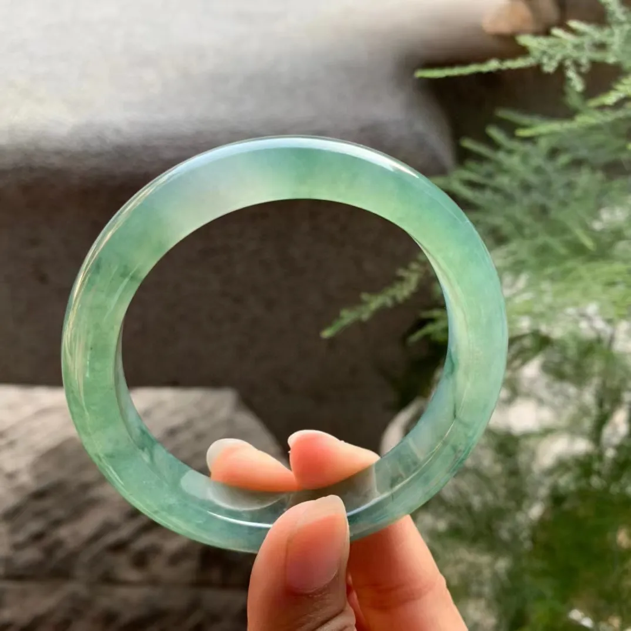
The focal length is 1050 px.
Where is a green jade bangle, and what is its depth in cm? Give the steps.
Location: (232, 193)
Edges: (65, 379), (497, 288)
Size in pixels = √((497 - 65)² + (379 - 288)²) = 441 px
True size ≈ 7.3 cm
Depth = focal length × true size / size in pixels = 1050 × 7.3 / 441 = 17.4 cm
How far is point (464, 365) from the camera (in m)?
0.182
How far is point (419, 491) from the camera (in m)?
0.188
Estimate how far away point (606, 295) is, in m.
0.246
